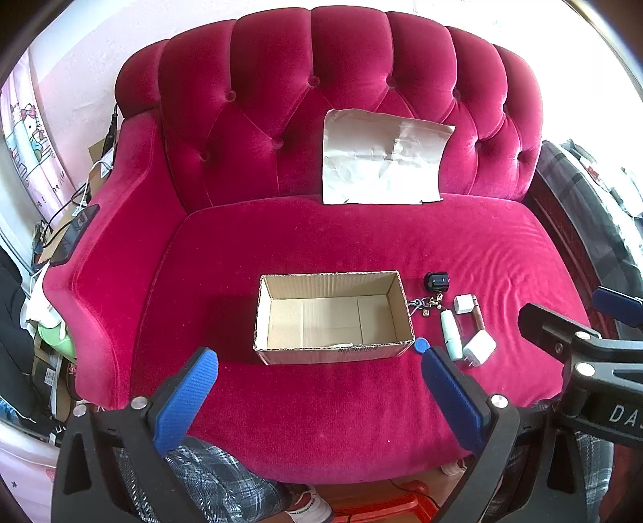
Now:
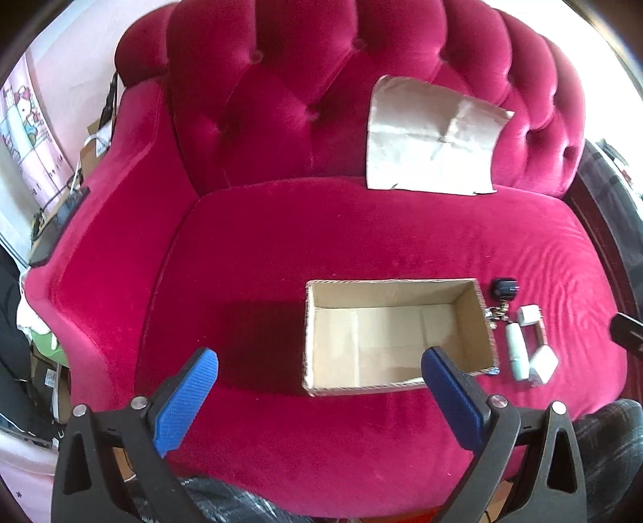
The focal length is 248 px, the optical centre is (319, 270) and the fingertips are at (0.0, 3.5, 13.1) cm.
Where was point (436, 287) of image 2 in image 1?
[365, 278]
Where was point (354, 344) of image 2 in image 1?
[300, 325]
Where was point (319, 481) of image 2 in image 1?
[272, 437]
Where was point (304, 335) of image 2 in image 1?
[256, 313]
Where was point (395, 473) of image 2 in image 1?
[336, 434]
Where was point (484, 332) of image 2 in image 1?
[405, 313]
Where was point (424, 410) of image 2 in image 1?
[359, 380]
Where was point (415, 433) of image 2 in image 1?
[352, 399]
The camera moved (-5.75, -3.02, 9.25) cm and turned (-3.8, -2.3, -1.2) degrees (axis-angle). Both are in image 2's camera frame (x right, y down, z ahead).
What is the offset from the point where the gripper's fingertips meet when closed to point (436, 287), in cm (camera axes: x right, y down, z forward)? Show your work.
In image 1: (365, 278)
Lens distortion: too large to triangulate
Depth by eye ≈ 28.6 cm
Right of the camera ≈ 14.7 cm
Down from the camera ≈ 2.1 cm
From the fingertips = (right, down, depth) - fingertips = (14.7, 2.1, 28.6) - (0.0, 3.5, 13.1) = (14.7, -1.4, 15.5) cm
Between the fingers? no
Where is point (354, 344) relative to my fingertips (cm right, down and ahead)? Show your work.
In image 1: (300, 325)
Lens distortion: small
Corrected for the turn = (300, 325) rotated by (3.8, 2.3, 1.2) degrees = (309, 308)
Parallax in x = 309 - 354 = -45 px
Pixels from centre = 309 - 319 = -10 px
Depth = (focal length × move right - pixels from centre × move ahead) / parallax = (248 × (-5.75) - (-10) × 9.25) / (-45) = (-1426 - (-92.5)) / (-45) = -1333.5 / (-45) = 29.6 cm
Right of the camera ≈ 4.4 cm
Down from the camera ≈ 9.1 cm
From the fingertips = (right, down, depth) - fingertips = (4.4, 9.1, 29.6) - (0.0, 3.5, 13.1) = (4.4, 5.6, 16.5) cm
Between the fingers? no
